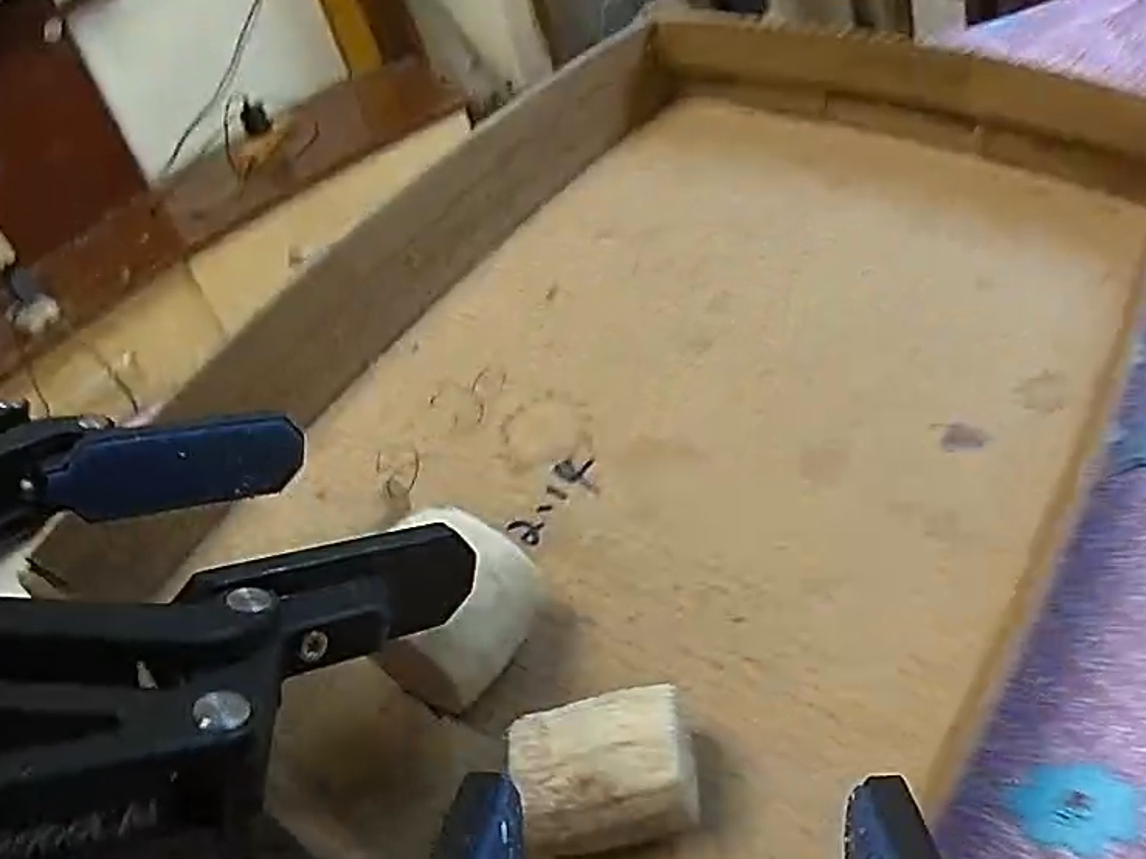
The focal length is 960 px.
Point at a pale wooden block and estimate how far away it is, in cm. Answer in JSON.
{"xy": [604, 769], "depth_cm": 15.5}
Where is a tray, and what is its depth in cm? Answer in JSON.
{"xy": [768, 321], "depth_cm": 25.9}
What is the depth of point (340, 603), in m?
0.140
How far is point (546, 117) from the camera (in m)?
0.305
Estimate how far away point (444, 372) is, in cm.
26.4
